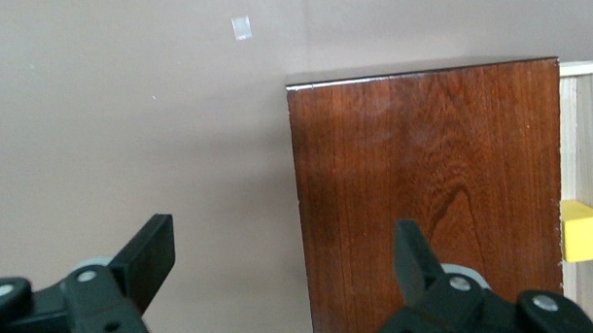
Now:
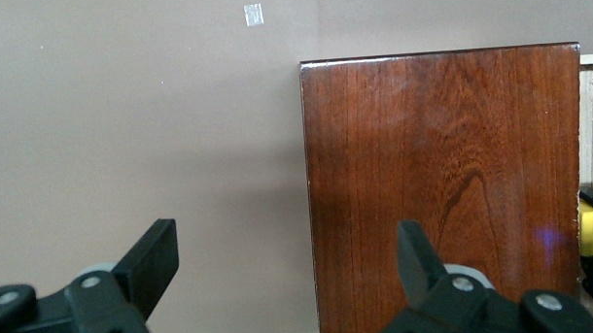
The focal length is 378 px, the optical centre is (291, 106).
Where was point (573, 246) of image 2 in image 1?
[556, 253]
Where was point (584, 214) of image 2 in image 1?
[567, 222]
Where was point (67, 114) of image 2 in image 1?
[61, 131]
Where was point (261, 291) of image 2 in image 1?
[259, 297]
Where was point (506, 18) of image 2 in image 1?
[492, 23]
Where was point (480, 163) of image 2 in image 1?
[465, 178]
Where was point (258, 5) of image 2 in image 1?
[245, 18]
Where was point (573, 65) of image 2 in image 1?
[553, 80]
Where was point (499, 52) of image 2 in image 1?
[480, 70]
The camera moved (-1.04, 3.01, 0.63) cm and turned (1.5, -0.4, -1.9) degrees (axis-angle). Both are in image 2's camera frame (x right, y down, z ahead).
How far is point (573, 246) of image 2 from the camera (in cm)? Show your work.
Same point in image 1: (556, 253)
Lens distortion: small
Without the rotation = (556, 253) rotated by (-1.5, 0.4, 1.9) degrees = (558, 274)
Disparity in y = 274 - 246 = 28 px
Pixels from centre = 274 - 106 = 168 px
Depth = (focal length * move down - pixels from centre * move ahead) / disparity = (378 * 3.01 - 168 * 0.63) / 28 = (1137.78 - 105.84) / 28 = 1031.94 / 28 = 36.9 cm
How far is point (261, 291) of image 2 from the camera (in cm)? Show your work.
Same point in image 1: (259, 297)
Lens distortion: small
Without the rotation = (259, 297) rotated by (-1.5, 0.4, 1.9) degrees = (255, 308)
Disparity in y = 308 - 291 = 17 px
Pixels from centre = 308 - 106 = 202 px
Depth = (focal length * move down - pixels from centre * move ahead) / disparity = (378 * 3.01 - 202 * 0.63) / 17 = (1137.78 - 127.26) / 17 = 1010.52 / 17 = 59.4 cm
